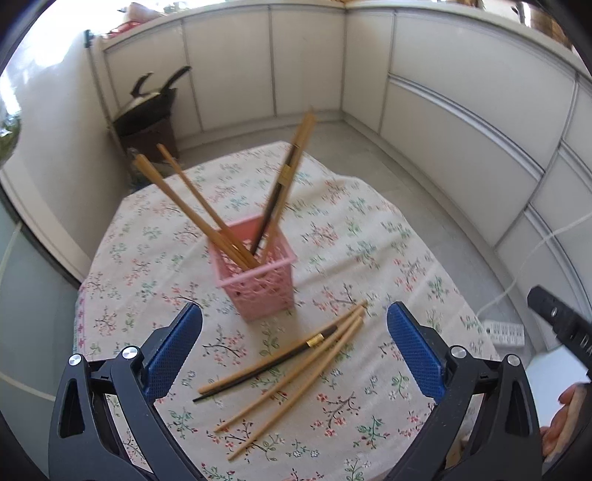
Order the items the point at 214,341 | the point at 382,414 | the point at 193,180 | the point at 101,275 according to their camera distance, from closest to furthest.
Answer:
the point at 382,414 → the point at 214,341 → the point at 101,275 → the point at 193,180

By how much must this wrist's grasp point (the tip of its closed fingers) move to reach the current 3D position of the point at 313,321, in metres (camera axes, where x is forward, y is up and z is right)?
(0.136, -0.062, 0.022)

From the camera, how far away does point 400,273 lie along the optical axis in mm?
305

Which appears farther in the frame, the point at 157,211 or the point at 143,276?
the point at 157,211

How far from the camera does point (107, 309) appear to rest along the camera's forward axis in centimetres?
26.3

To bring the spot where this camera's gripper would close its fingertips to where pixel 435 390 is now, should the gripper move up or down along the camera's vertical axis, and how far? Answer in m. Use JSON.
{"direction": "down", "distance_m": 0.018}

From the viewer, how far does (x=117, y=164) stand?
71.6 cm

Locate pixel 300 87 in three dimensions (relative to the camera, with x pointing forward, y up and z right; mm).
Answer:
(1016, 820, 26)

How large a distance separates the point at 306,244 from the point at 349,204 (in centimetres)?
12.1

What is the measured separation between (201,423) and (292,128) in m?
1.310

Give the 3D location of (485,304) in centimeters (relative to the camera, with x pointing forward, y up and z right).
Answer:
(51.0, -19.7, 59.5)

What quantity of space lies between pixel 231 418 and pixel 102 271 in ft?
1.118

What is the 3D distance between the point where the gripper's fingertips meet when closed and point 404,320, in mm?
63

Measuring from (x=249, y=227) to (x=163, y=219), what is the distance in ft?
0.773

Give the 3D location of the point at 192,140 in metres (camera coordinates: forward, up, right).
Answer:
(1.046, 0.545, -0.550)

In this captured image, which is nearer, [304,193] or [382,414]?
[382,414]

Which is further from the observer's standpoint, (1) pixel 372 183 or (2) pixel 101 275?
(1) pixel 372 183

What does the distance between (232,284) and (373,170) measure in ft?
2.916

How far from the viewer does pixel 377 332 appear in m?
0.253

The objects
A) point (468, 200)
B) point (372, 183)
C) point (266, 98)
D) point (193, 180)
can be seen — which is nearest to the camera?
point (193, 180)

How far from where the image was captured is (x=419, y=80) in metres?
0.580

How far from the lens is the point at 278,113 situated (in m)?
1.107

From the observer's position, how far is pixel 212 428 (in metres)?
0.180

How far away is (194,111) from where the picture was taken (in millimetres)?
925

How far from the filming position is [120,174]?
0.740 m

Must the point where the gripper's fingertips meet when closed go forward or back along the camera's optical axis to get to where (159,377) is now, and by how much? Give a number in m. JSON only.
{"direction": "back", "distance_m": 0.069}

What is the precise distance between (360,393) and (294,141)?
0.275m
